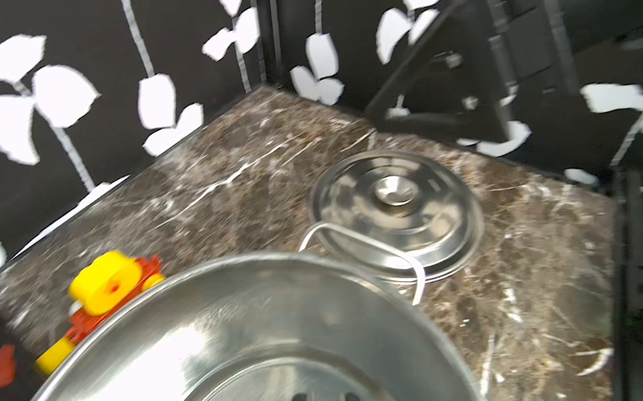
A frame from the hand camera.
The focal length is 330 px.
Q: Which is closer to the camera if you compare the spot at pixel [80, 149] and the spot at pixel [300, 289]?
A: the spot at pixel [300, 289]
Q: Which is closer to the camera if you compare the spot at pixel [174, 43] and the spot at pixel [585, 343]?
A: the spot at pixel [585, 343]
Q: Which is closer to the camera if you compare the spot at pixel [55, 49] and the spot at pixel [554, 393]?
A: the spot at pixel [554, 393]
